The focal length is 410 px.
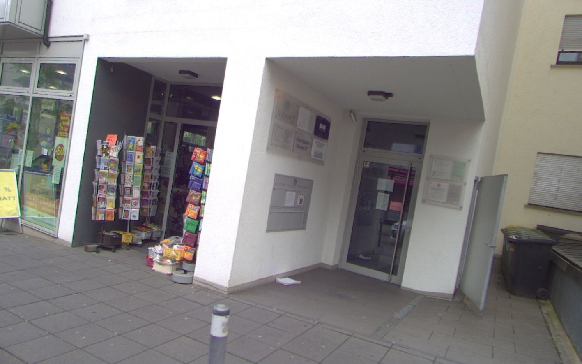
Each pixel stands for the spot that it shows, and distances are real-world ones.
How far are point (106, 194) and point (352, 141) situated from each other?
445cm

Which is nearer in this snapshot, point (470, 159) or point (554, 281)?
point (470, 159)

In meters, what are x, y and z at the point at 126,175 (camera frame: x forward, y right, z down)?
(6.83, -2.86, -0.10)

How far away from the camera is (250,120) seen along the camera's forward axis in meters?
5.09

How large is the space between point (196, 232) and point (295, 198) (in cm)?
161

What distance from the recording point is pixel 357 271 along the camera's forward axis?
7807 mm

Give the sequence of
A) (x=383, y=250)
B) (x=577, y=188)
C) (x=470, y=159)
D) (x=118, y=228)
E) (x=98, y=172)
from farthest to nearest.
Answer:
(x=577, y=188), (x=383, y=250), (x=118, y=228), (x=470, y=159), (x=98, y=172)

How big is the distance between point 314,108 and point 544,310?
473 cm

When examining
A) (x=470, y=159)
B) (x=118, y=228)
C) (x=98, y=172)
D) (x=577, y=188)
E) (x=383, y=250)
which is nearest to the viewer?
(x=98, y=172)

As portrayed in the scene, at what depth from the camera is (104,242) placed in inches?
258

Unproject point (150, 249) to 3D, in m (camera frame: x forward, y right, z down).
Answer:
(7.10, -2.54, 1.17)

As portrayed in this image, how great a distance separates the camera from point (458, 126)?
22.8 ft

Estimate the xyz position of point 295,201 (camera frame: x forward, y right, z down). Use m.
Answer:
(6.31, 0.05, 0.30)

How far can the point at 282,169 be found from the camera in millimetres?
5830

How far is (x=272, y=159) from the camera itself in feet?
18.2

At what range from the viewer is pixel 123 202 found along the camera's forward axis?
698cm

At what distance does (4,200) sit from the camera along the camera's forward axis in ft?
23.0

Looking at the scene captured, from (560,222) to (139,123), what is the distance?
467 inches

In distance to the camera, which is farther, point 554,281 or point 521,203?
point 521,203

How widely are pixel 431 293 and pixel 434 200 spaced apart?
1.48 metres

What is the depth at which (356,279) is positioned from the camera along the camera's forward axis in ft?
24.0

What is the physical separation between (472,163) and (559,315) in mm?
2474

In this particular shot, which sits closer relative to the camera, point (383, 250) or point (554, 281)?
point (554, 281)
